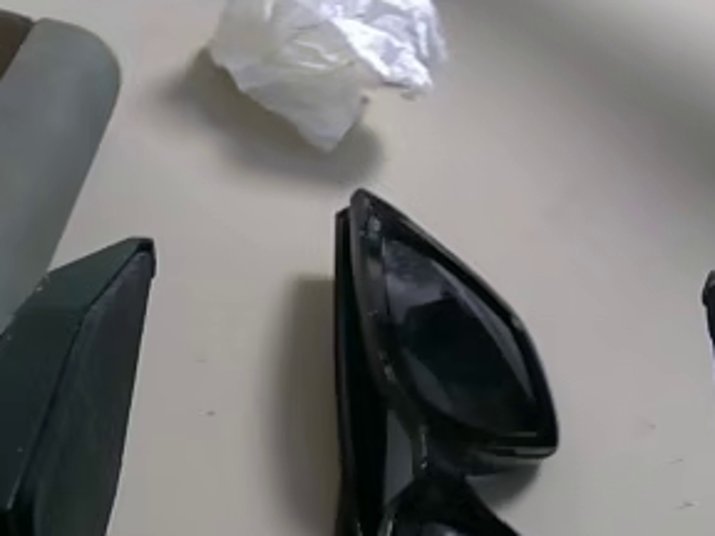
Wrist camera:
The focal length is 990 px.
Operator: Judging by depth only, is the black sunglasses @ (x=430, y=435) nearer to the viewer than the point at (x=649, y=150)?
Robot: Yep.
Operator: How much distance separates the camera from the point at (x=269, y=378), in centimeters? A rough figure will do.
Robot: 21
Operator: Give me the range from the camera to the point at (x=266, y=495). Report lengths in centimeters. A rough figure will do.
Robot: 19
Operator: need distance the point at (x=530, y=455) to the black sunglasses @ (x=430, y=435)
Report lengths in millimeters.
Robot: 35
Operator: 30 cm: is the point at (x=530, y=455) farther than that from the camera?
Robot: Nope.
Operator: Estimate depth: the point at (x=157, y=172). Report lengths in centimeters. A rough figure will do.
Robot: 25
